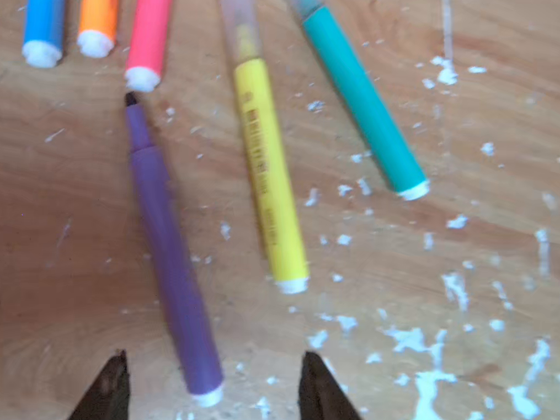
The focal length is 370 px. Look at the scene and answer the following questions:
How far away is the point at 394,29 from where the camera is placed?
0.212 meters

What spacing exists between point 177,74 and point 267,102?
1.75 inches

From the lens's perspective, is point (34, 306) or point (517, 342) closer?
point (34, 306)

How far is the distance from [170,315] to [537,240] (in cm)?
19.8

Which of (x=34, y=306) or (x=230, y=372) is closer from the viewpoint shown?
(x=34, y=306)

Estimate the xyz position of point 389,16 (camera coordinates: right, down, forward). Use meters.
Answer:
(0.059, -0.101, 0.212)

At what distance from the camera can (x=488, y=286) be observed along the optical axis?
219 millimetres

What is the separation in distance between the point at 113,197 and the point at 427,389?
6.58 inches

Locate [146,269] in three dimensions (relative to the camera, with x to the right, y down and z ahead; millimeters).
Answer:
(-58, 24, 156)

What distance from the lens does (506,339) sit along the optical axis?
219mm

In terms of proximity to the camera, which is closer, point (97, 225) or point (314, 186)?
point (97, 225)

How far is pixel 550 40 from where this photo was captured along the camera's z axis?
253 millimetres

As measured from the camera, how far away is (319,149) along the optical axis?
0.623ft

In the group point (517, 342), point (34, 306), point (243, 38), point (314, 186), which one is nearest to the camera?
point (34, 306)

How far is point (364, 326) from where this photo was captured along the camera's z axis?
192mm

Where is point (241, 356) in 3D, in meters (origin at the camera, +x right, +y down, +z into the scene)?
(-0.018, 0.058, 0.169)

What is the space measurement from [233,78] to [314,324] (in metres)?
0.114

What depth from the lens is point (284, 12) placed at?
0.189m

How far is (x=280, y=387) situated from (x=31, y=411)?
102mm

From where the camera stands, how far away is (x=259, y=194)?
168 millimetres

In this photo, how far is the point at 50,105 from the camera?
0.144 m

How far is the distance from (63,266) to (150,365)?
0.053 meters

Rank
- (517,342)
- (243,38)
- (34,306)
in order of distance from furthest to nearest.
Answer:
(517,342)
(243,38)
(34,306)
